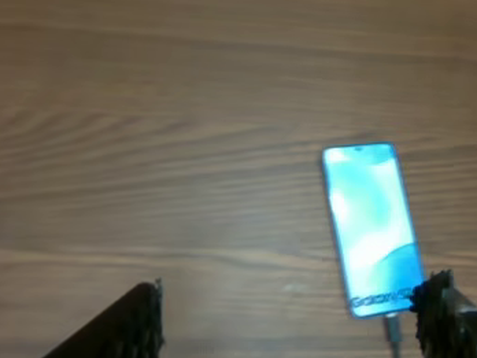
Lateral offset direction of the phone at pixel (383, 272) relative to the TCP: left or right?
Right

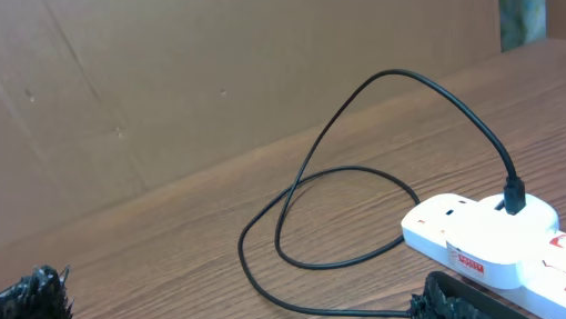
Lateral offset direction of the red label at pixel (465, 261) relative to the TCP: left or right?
Right

